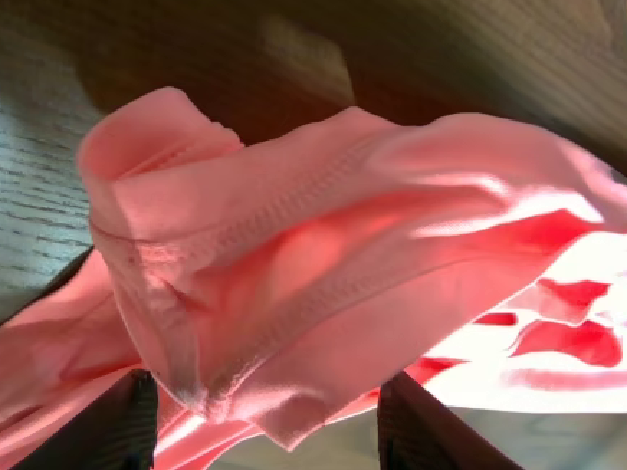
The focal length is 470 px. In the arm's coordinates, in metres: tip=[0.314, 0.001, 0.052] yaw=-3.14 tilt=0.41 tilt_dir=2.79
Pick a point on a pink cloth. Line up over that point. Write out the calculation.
Pink cloth: at (351, 252)
Going straight down, the gripper lands at: (252, 388)
Offset right in the picture ≈ 0.030 m
Offset up in the picture ≈ 0.015 m
Picture right, in the arm's axes = (cos(yaw), sin(yaw)) = (cos(-3.14), sin(-3.14)) = (-1.000, -0.002)
Picture up, in the arm's axes = (-sin(yaw), cos(yaw)) = (0.002, -1.000)
Move = offset right · picture right + offset up · picture up = 0.030 · (-1.000, -0.002) + 0.015 · (0.002, -1.000) = (-0.030, -0.015) m
Target = tip + move = (0.314, 0.001) + (-0.030, -0.015) = (0.284, -0.014) m
Distance to move = √((-0.030)² + (-0.015)²) = 0.034 m
Lined up before the move (within 0.02 m)? 0.034 ≥ 0.02, so no
